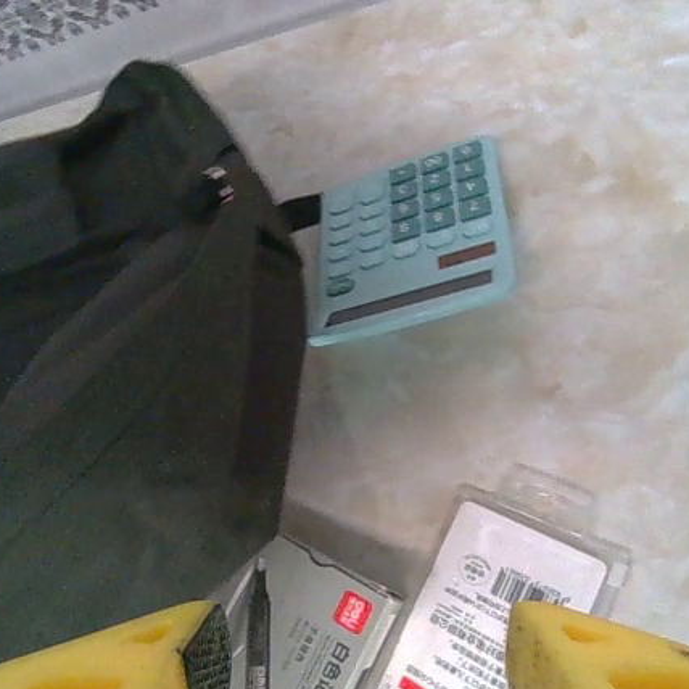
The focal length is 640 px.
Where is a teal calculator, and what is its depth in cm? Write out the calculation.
Location: (411, 242)
Endpoints: (320, 267), (506, 214)
Apparent span = √((506 - 320)² + (267 - 214)²) = 193 px
Real span ≈ 11.7 cm
Distance = focal length · real span / apparent span = 640 · 11.7 / 193 = 38.8 cm
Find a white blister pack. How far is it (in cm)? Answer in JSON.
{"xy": [491, 646], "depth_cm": 29.7}
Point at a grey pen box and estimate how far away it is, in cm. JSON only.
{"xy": [316, 646], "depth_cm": 29.6}
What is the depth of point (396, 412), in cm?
36.5
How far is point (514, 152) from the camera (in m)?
0.400
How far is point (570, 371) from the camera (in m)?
0.333
